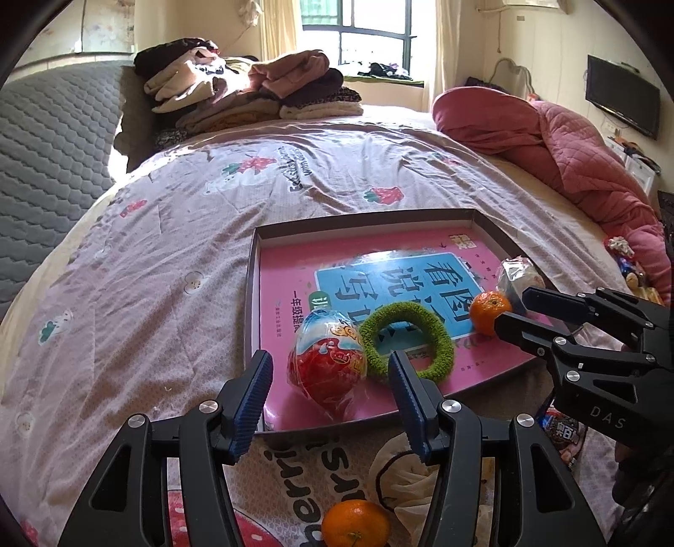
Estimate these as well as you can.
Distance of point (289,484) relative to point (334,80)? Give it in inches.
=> Approx. 50.6 in
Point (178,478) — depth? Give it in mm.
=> Approx. 122 mm
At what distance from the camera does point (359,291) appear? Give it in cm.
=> Approx. 24.9 cm
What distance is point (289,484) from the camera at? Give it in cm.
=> Approx. 13.0 cm
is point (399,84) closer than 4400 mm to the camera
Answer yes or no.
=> Yes
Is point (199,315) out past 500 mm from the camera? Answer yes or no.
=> No
